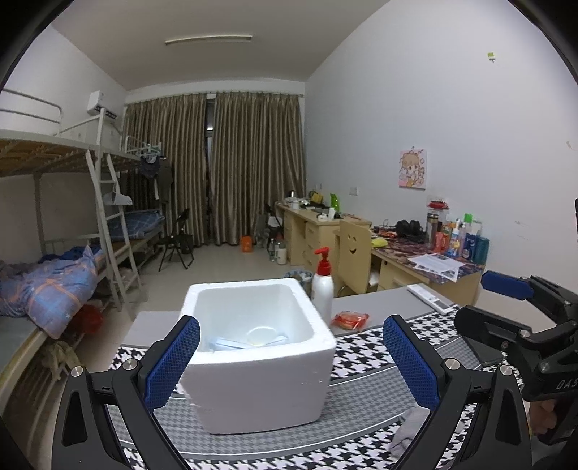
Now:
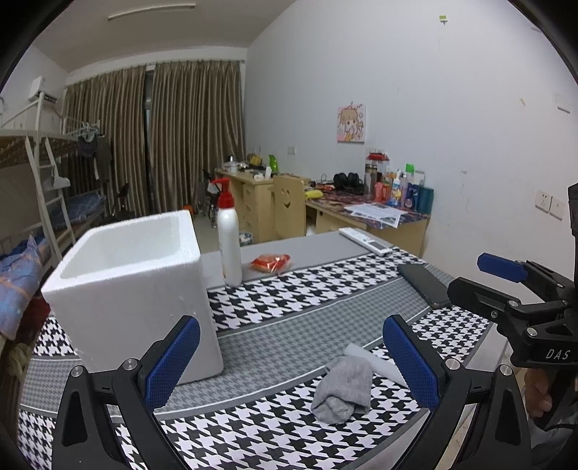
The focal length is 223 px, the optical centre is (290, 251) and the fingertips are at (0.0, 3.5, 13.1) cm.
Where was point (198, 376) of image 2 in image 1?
[298, 423]
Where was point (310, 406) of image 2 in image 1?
[388, 446]
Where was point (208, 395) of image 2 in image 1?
[305, 438]
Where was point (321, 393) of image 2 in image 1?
[399, 437]
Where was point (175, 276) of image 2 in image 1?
[316, 358]
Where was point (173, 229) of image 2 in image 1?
[289, 300]
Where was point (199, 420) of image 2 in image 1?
[297, 458]
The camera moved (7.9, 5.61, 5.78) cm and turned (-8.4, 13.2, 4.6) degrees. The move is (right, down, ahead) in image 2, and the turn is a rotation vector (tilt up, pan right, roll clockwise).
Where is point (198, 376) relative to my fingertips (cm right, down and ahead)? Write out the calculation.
Match in image 1: (298, 423)
Lens distortion: too large to triangulate
Depth by eye ≈ 21.9 cm
Right of the camera ≈ -11.0 cm
Down from the camera ≈ 14.9 cm
From the fingertips = (right, down, depth) - fingertips = (-11.0, 14.9, 21.9) - (0.0, 3.5, 13.1) = (-11.0, 11.4, 8.8) cm
If I closed now, would that point be between the fingertips? no
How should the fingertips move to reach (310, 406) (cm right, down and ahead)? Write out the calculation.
Match in image 1: (388, 446)
Lens distortion: too large to triangulate
Depth by eye ≈ 18.8 cm
Right of the camera ≈ 2.1 cm
Down from the camera ≈ 15.8 cm
From the fingertips = (right, down, depth) - fingertips = (2.1, 15.8, 18.8) - (0.0, 3.5, 13.1) = (2.1, 12.3, 5.7) cm
If I closed now, would that point be between the fingertips? no
